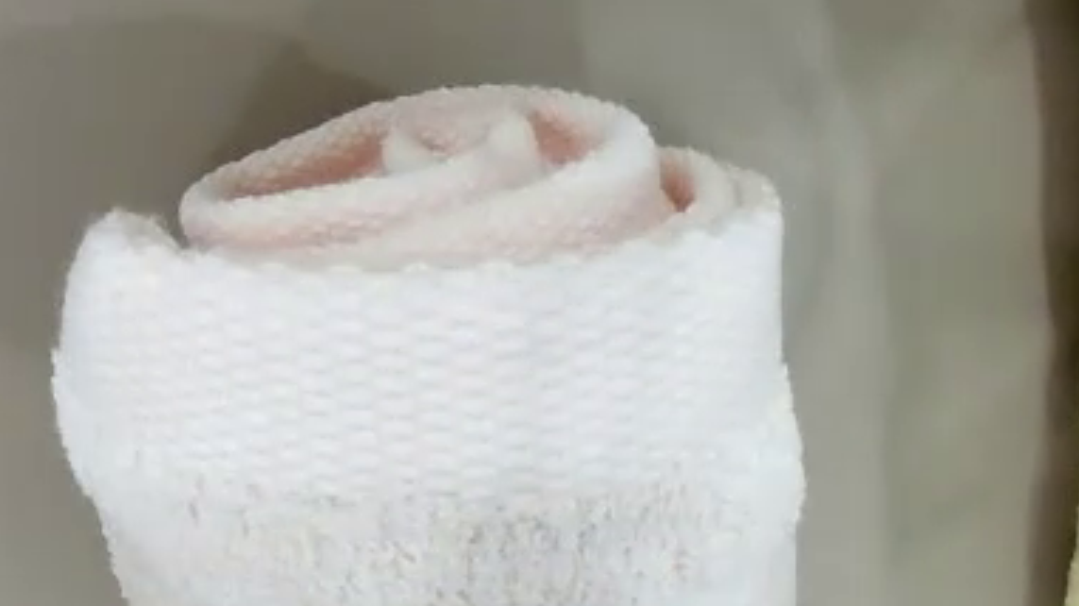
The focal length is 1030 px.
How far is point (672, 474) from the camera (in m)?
0.084
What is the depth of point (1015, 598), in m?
0.216
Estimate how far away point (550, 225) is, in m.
0.084
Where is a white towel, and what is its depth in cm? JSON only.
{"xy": [431, 446], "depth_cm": 7.9}
